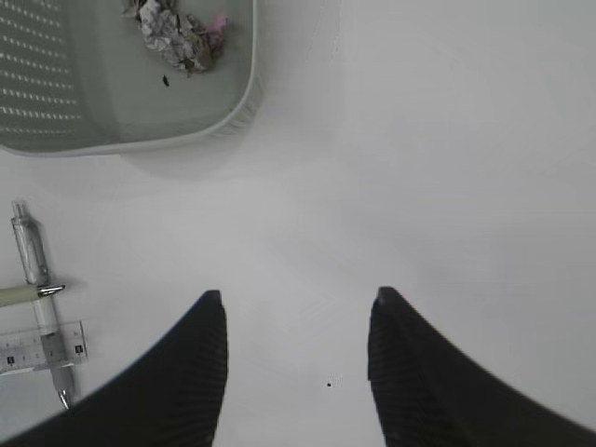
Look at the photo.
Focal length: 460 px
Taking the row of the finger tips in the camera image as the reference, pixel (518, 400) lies below it.
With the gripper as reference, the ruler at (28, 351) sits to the left.
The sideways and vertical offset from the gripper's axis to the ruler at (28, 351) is 18.7 cm left and 15.6 cm down.
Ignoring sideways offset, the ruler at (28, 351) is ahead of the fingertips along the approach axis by 16.0 cm.
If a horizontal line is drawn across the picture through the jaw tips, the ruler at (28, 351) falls below it.
